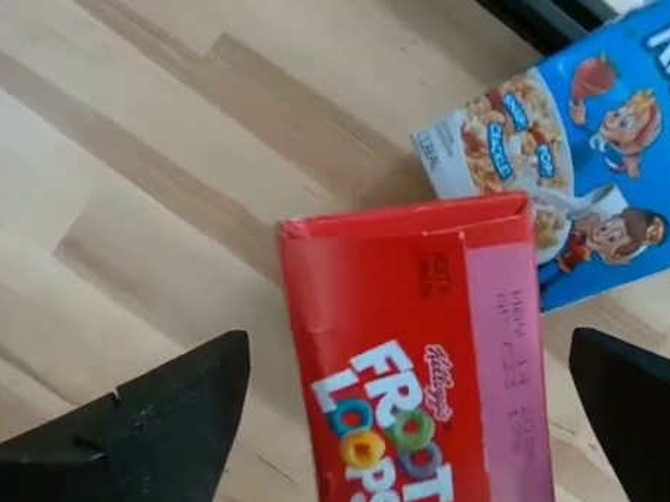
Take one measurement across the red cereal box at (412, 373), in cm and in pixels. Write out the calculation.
True span ≈ 4.0 cm
Edges: (301, 385), (540, 361)
Apparent span = √((540 - 301)² + (385 - 361)²) = 240 px
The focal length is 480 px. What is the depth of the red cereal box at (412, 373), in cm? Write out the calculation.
Distance = focal length × true span / apparent span = 480 × 4.0 / 240 = 8.0 cm
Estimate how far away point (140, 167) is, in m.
0.192
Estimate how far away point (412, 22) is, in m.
0.194
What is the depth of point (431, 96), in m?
0.197
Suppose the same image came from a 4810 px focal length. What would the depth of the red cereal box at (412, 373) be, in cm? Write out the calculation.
Distance = focal length × true span / apparent span = 4810 × 4.0 / 240 = 80.2 cm
